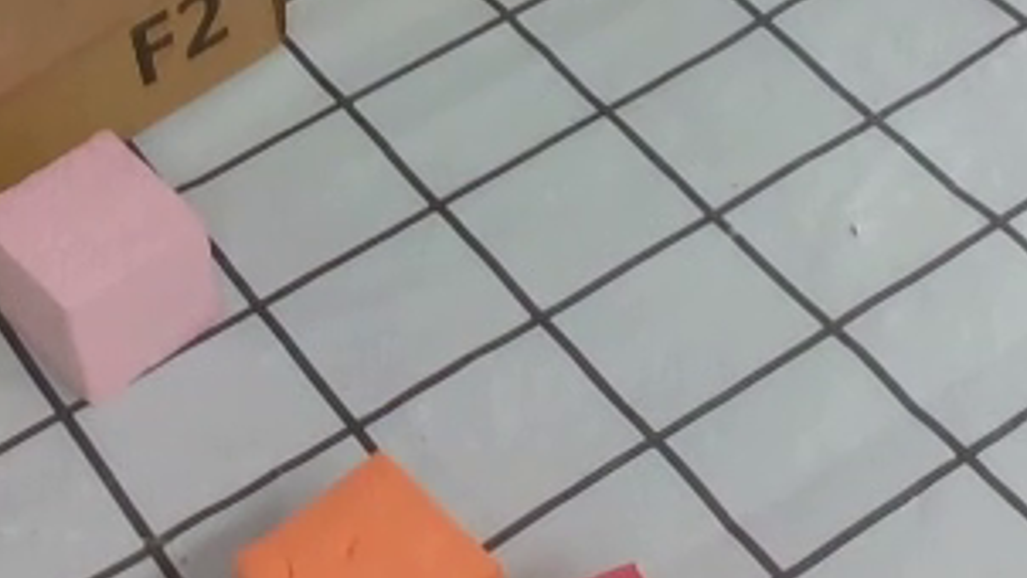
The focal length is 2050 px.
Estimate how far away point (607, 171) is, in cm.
47.6
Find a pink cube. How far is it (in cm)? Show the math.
Pixel: (96, 256)
Edge pixels: (34, 174), (165, 356)
Span in pixels = sqrt((165 - 34)**2 + (356 - 174)**2) = 224 px
Actual span ~ 4.9 cm
Depth = focal length * actual span / span in pixels = 2050 * 4.9 / 224 = 44.8 cm
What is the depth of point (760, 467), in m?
0.417
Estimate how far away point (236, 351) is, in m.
0.451
